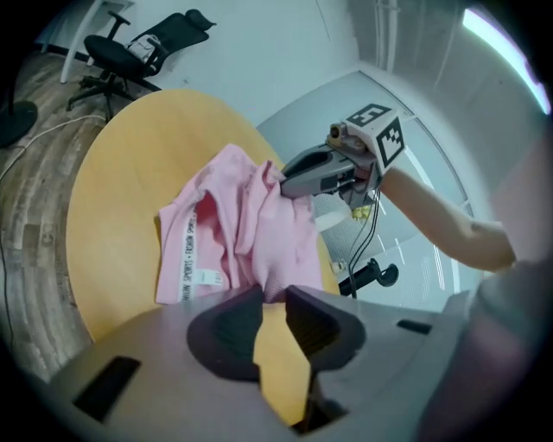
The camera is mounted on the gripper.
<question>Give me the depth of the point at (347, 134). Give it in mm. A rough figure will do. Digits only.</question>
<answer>154</answer>
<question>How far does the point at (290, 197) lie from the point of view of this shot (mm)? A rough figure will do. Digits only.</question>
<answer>169</answer>
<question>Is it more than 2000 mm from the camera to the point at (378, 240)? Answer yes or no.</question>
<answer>no</answer>
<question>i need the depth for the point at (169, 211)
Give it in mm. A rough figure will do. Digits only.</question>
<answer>88</answer>
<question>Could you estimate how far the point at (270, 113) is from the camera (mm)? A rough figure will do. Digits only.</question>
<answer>1568</answer>
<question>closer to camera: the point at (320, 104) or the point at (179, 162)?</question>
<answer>point at (179, 162)</answer>
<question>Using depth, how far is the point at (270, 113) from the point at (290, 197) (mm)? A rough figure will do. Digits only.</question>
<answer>2066</answer>
